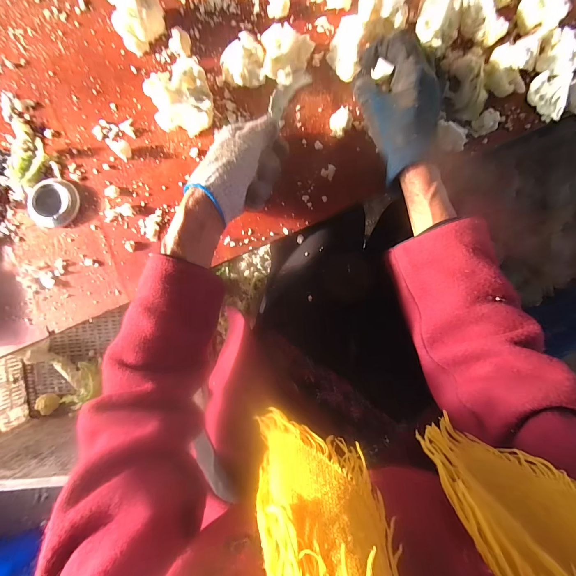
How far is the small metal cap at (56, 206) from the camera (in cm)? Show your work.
Opposite edges: (26, 203), (80, 203)
True size ≈ 6.9 cm
Size in pixels = 80 - 26 = 54 px
Focal length ≈ 300 px
Distance = focal length * true size / size in pixels = 300 * 6.9 / 54 = 38.3 cm
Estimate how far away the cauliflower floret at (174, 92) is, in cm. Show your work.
Opposite edges: (176, 59), (205, 130)
True size ≈ 9.3 cm
Size in pixels = sqrt((205 - 176)^2 + (130 - 59)^2) = 77 px
Distance = focal length * true size / size in pixels = 300 * 9.3 / 77 = 36.2 cm
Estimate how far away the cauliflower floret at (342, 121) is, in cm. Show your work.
Opposite edges: (340, 106), (340, 136)
True size ≈ 3.7 cm
Size in pixels = 136 - 106 = 30 px
Distance = focal length * true size / size in pixels = 300 * 3.7 / 30 = 37.0 cm
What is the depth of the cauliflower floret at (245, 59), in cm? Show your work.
Opposite edges: (243, 31), (243, 87)
True size ≈ 6.8 cm
Size in pixels = 87 - 31 = 56 px
Distance = focal length * true size / size in pixels = 300 * 6.8 / 56 = 36.4 cm
